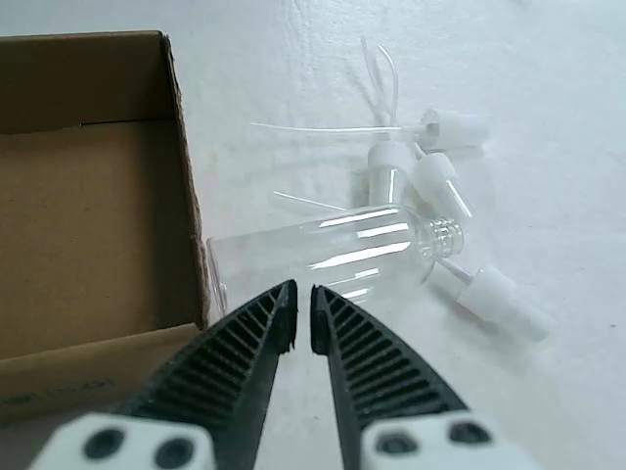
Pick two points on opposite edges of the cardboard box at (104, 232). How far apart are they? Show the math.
Actual size ≈ 15.2 cm
Endpoints: (104, 33), (104, 400)
Apparent size = 400 − 33 = 367 px
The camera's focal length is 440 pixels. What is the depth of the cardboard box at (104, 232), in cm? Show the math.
Depth = focal length × actual size / apparent size = 440 × 15.2 / 367 = 18.2 cm
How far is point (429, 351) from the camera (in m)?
0.20
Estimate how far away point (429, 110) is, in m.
0.28
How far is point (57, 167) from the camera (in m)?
0.22
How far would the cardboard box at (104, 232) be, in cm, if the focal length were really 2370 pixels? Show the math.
Depth = focal length × actual size / apparent size = 2370 × 15.2 / 367 = 98.2 cm
